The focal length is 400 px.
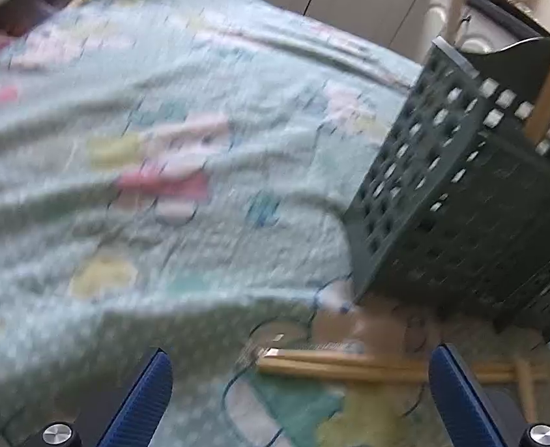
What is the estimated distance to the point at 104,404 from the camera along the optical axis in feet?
0.268

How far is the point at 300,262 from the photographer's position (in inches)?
8.03

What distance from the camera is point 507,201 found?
6.09 inches

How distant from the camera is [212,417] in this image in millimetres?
134

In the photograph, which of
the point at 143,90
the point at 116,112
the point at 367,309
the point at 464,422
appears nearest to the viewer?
the point at 464,422

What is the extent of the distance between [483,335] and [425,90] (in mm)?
146

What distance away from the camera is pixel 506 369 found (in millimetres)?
194

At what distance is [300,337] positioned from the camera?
17.0 centimetres

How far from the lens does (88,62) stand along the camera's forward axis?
0.268 meters

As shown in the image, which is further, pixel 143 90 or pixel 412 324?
pixel 143 90

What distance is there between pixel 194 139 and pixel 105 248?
0.327 ft

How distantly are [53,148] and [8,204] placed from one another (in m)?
0.047

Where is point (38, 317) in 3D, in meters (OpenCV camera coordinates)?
(-0.091, 0.034, 0.132)

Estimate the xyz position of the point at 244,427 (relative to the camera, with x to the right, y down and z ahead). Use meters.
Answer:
(-0.012, 0.075, 0.136)

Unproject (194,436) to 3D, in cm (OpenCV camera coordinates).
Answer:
(-3.0, 7.5, 12.7)

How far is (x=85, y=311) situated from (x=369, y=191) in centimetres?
15.7

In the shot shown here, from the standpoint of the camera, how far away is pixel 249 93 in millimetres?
309

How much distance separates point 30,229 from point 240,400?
0.120m

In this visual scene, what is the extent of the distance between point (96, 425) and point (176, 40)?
13.69 inches

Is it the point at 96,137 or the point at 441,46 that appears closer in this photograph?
the point at 441,46

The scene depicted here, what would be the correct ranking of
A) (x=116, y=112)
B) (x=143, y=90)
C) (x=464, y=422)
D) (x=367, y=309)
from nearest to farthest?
(x=464, y=422), (x=367, y=309), (x=116, y=112), (x=143, y=90)

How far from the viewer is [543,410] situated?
0.186 meters

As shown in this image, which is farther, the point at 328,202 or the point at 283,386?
the point at 328,202
